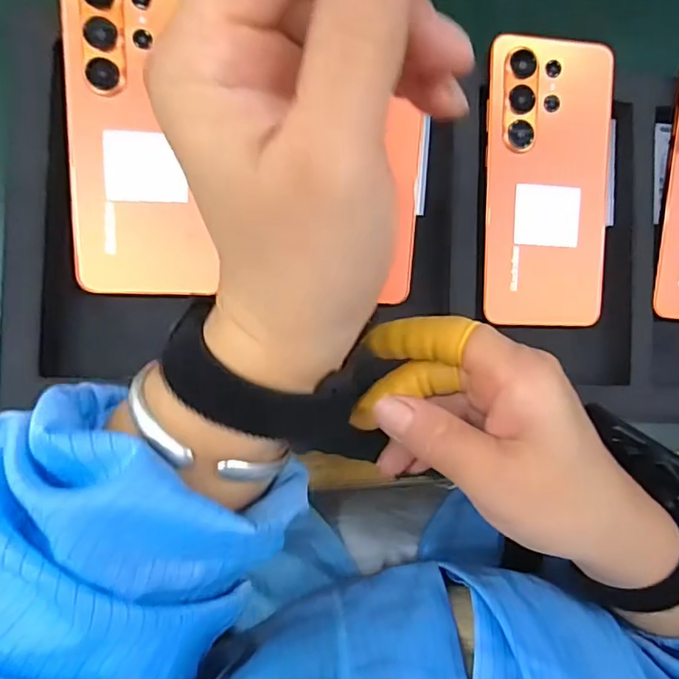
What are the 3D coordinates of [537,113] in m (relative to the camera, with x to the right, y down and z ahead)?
(0.122, -0.135, 0.327)

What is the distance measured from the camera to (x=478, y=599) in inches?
9.45

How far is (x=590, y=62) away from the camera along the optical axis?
1.056ft

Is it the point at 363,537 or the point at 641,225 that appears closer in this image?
the point at 641,225

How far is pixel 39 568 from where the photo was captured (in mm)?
187

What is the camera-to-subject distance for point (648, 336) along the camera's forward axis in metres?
0.322

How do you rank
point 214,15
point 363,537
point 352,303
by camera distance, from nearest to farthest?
1. point 214,15
2. point 352,303
3. point 363,537

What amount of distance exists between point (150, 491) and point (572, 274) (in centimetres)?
27.0

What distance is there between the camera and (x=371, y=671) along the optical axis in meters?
0.208

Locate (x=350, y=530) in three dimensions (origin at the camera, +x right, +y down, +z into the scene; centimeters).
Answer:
(1.2, 13.9, 39.7)

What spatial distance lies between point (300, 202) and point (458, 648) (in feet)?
0.664

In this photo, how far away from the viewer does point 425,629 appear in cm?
23.8

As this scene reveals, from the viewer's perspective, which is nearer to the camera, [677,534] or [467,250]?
[677,534]

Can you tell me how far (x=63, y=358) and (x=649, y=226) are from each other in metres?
0.352

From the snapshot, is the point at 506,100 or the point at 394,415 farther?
the point at 506,100

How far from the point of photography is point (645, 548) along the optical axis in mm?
215

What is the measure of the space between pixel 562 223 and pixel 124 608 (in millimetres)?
296

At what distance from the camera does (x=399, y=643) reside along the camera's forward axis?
22.7 cm

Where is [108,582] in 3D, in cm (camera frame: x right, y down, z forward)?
(-7.3, 8.1, 19.4)

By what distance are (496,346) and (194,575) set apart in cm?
14.5

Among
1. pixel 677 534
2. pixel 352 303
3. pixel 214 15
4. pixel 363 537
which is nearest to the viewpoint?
pixel 214 15

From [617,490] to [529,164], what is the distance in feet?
0.666

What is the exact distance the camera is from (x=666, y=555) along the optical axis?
21.4cm
